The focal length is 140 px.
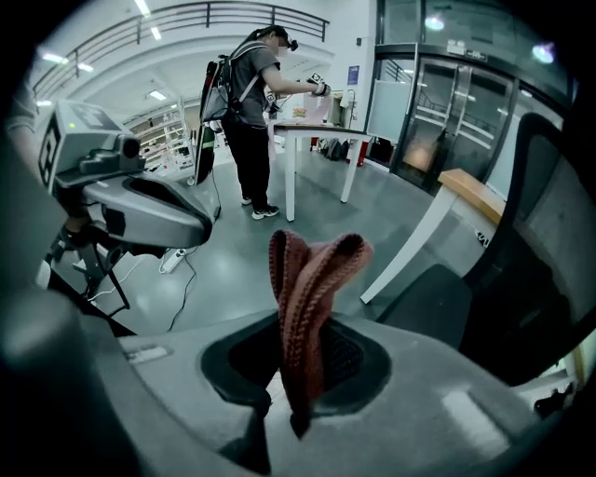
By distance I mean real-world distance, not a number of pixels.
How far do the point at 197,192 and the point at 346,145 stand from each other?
2919 millimetres

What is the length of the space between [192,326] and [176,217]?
3.075 ft

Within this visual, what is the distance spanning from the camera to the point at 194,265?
2.988 ft

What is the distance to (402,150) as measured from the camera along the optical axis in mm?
2076

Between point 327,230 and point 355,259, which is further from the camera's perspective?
point 327,230

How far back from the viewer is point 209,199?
5.115ft

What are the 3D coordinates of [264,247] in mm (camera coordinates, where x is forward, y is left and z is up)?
(1051, 260, -51)

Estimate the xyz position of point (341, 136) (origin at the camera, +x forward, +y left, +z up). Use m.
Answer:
(0.900, -0.316, 0.785)

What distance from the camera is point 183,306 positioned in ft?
2.295

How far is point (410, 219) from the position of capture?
1.371 meters

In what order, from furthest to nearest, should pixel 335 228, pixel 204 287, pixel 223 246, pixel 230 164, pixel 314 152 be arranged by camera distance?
pixel 314 152, pixel 230 164, pixel 335 228, pixel 223 246, pixel 204 287

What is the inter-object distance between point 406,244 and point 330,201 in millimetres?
1174

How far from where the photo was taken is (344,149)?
2.626m

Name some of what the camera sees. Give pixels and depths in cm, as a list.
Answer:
- reddish knit cloth (313, 269): 8.4 cm

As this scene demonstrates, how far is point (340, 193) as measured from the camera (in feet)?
5.493

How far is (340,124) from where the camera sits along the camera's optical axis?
249.1 cm

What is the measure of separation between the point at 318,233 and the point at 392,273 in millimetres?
709

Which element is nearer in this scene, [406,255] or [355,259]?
[355,259]
